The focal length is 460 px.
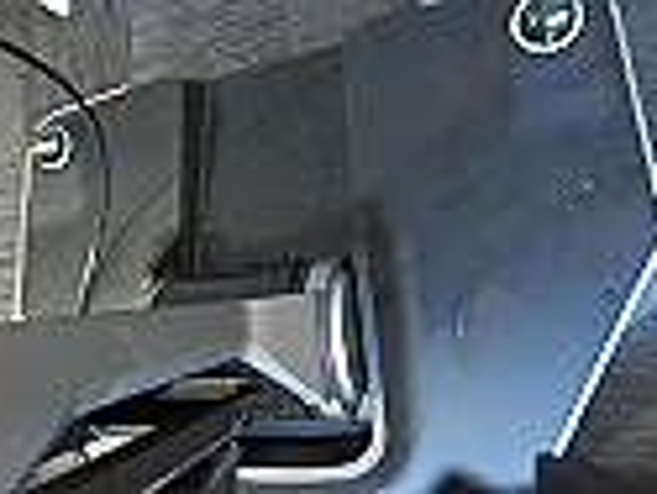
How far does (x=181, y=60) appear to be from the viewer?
0.810 meters

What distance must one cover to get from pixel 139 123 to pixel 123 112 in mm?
31

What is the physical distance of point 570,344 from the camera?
344mm

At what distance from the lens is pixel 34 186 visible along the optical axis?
21.24 inches

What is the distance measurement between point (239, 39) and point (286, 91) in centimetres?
35.1

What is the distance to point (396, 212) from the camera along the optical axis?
1.328ft

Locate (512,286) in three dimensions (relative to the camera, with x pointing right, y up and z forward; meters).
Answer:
(0.143, -0.031, 0.365)

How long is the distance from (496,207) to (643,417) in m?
0.423

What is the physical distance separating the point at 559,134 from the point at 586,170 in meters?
0.036

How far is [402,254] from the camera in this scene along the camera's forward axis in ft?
1.291

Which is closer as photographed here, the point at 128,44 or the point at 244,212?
the point at 244,212

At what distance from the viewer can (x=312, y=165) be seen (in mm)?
466

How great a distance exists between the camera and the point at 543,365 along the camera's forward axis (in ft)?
1.127

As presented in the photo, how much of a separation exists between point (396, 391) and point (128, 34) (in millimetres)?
824

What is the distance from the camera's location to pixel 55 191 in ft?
1.745

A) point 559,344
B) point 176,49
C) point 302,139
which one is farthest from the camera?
point 176,49

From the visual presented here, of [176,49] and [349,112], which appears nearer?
[349,112]

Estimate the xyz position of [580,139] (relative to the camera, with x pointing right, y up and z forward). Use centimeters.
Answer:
(19.9, 8.5, 37.2)

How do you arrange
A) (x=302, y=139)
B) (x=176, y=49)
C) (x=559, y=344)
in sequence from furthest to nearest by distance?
(x=176, y=49)
(x=302, y=139)
(x=559, y=344)

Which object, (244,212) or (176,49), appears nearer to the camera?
(244,212)

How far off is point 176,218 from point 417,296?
0.855ft

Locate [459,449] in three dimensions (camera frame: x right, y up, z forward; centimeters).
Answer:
(9.5, -14.7, 33.6)

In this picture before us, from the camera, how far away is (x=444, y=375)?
1.167ft
